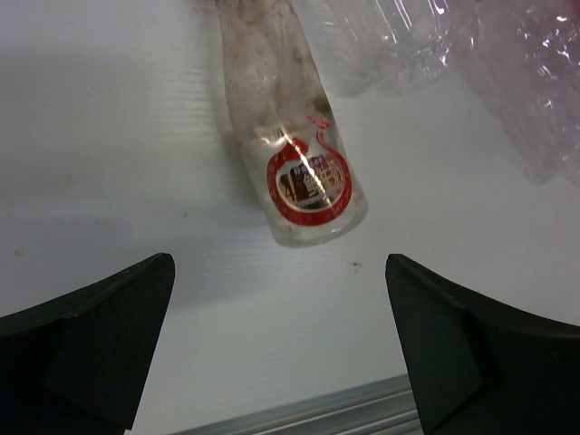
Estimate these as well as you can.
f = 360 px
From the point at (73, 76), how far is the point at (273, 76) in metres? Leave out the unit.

0.096

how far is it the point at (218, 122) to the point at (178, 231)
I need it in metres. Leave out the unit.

0.067

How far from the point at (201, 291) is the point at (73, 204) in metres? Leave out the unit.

0.087

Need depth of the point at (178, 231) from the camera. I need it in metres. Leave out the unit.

0.207

